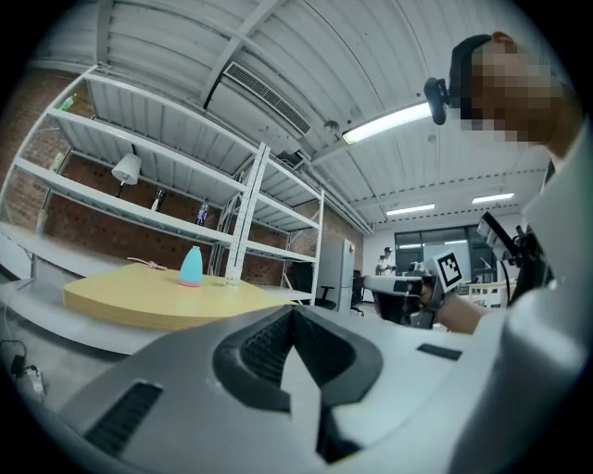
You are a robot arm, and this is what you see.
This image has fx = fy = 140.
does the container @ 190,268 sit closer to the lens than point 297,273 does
yes
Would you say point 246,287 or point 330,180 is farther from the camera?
point 330,180
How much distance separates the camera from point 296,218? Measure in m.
1.60m
